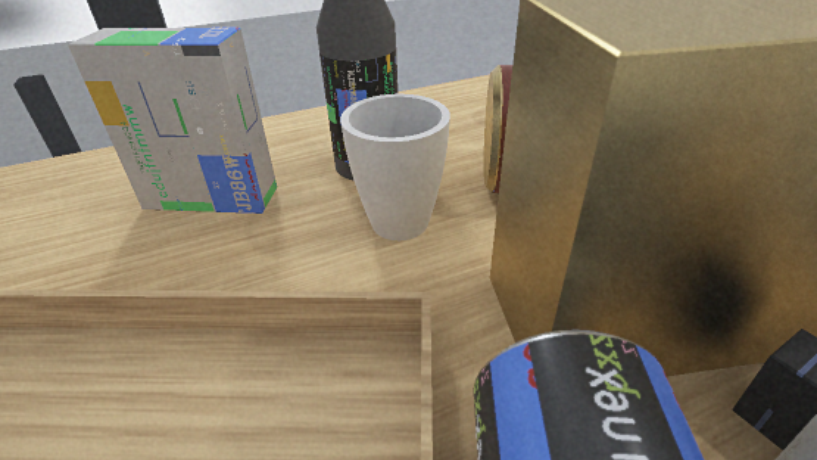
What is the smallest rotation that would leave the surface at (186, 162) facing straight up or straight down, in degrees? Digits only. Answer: 90
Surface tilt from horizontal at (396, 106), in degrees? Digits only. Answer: 88
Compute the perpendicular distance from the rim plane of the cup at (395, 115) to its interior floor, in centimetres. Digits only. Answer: 7.0
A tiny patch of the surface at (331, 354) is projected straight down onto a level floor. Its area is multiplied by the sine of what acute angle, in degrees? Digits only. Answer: 90
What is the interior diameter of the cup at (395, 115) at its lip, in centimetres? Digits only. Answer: 5.2
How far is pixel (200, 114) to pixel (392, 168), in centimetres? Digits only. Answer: 12.3
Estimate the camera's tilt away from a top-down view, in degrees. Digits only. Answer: 51
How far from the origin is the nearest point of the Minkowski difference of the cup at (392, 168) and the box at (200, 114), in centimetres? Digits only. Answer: 6.4
